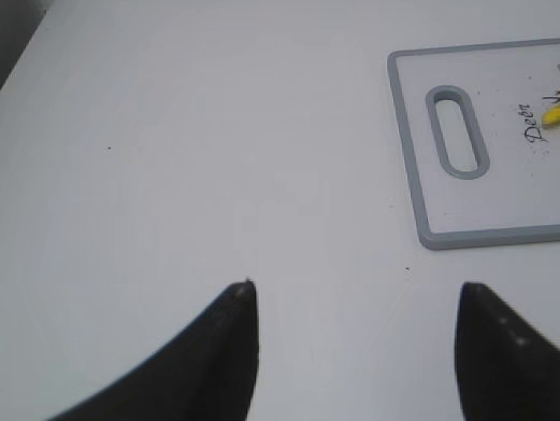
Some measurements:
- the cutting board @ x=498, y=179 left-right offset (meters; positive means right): 0.117
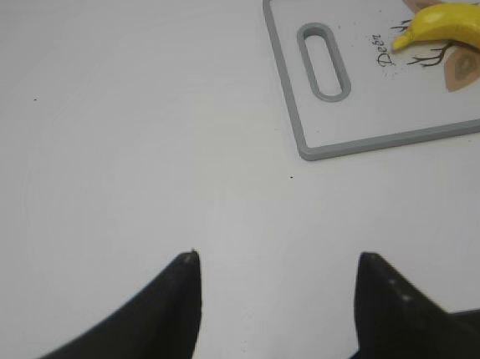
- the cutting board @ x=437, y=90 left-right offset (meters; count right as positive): 0.163
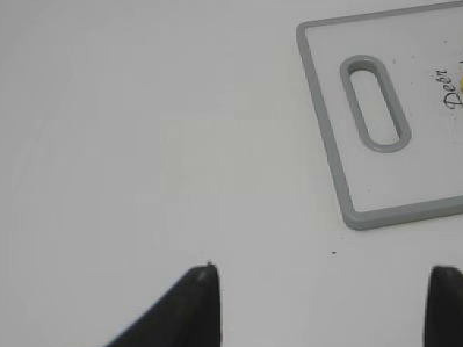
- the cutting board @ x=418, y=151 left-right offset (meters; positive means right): 0.077
